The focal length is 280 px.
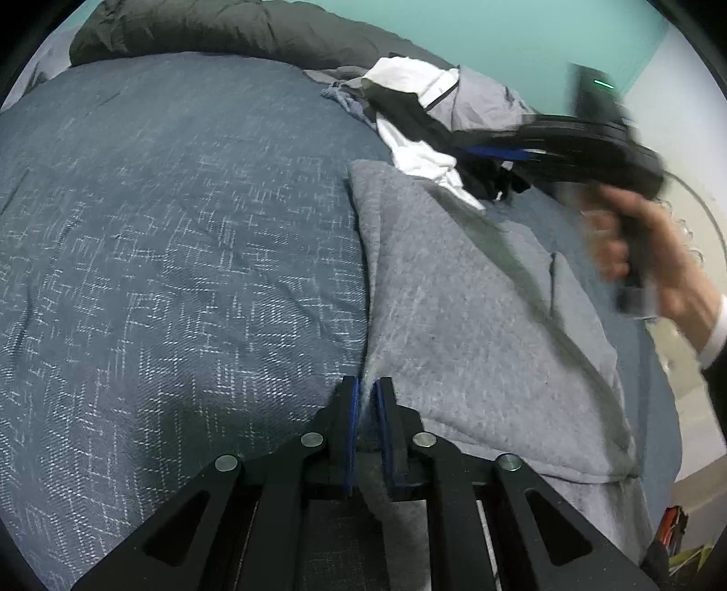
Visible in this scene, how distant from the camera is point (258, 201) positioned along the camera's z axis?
182 millimetres

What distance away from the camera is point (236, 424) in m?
0.10

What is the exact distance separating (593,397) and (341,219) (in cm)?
31.4

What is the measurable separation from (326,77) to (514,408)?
0.66 meters

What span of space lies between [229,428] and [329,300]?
90 mm

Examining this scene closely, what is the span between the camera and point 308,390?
0.12 metres

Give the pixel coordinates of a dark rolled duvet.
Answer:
[218,27]

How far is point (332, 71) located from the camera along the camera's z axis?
45.1 cm

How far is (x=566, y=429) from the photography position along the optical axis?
0.591 feet

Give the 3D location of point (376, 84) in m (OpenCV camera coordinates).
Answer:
(0.020, -0.375, 0.354)

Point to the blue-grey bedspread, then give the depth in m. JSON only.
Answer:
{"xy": [172, 237], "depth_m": 0.133}

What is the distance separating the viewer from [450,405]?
5.67 inches

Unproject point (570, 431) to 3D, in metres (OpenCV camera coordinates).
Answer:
(0.184, 0.108, 0.181)

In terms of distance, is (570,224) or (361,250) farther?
(570,224)

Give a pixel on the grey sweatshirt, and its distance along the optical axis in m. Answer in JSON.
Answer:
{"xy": [459, 296], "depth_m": 0.197}

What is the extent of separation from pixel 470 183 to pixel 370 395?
392mm

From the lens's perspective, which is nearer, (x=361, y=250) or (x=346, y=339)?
(x=346, y=339)

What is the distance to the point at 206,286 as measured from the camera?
0.13m

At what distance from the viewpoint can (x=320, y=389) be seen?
0.13m

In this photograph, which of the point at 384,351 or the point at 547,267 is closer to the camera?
the point at 384,351
